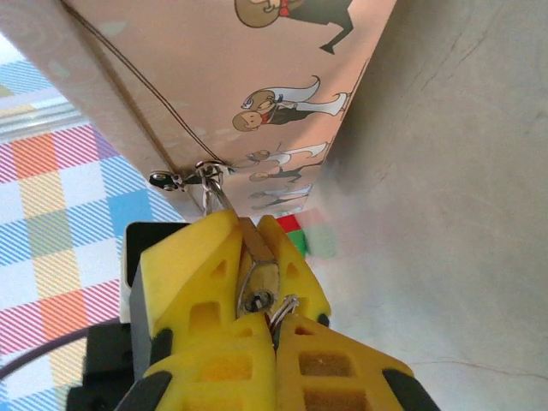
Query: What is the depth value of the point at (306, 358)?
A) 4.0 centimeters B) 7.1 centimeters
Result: B)
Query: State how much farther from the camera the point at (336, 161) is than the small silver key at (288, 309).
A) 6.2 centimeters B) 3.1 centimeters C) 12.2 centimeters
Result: C)
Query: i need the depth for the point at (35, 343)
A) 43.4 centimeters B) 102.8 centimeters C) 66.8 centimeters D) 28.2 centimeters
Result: C)
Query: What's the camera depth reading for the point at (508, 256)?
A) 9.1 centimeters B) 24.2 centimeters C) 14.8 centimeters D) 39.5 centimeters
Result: A)
